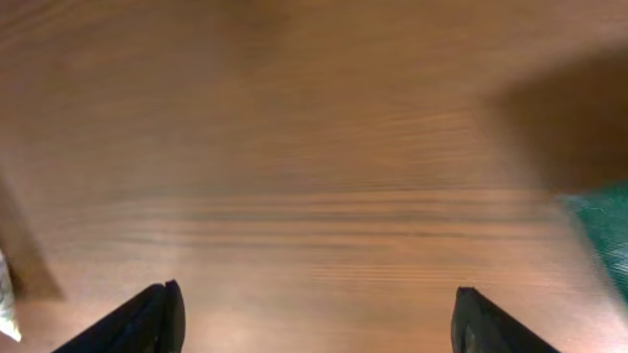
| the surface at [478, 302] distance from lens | 8.3 cm |
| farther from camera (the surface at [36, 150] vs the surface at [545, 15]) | the surface at [36, 150] |
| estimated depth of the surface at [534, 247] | 20.6 cm |
